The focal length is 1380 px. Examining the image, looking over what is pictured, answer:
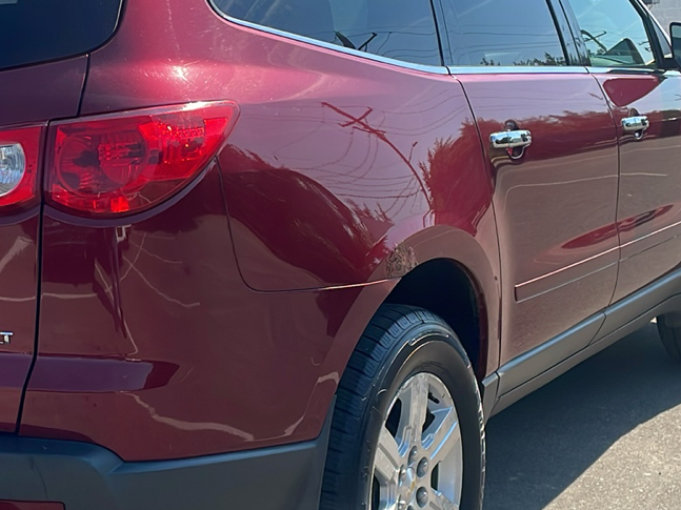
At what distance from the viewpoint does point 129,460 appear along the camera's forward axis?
2.54m

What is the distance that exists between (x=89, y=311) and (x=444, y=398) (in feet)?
3.81

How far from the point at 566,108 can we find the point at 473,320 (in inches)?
33.1

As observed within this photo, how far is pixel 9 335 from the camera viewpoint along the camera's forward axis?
2.53 metres

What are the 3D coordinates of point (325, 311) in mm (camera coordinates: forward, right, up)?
(2846, -31, -117)

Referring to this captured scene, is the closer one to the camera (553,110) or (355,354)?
(355,354)

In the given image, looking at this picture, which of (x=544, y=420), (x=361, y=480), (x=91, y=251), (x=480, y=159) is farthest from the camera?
(x=544, y=420)

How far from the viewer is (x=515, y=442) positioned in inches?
194

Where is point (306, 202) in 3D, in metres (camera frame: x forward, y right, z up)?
(2.81, -0.07, 0.11)

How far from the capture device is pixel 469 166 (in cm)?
347

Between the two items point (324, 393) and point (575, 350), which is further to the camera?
point (575, 350)

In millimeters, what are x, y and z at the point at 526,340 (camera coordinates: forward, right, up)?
(3951, 515, -239)

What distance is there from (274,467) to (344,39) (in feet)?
3.47

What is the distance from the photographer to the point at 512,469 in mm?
4616

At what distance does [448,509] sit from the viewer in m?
3.45

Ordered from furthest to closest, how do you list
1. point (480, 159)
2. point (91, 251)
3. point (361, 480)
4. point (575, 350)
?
point (575, 350) > point (480, 159) > point (361, 480) > point (91, 251)

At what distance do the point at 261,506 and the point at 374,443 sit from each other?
1.15 feet

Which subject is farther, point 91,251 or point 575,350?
point 575,350

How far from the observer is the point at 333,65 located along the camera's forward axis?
10.1 feet

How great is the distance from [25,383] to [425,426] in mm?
1169

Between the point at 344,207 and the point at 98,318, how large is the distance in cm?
64

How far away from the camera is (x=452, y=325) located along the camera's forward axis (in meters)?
3.64

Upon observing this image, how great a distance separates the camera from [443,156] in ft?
11.0
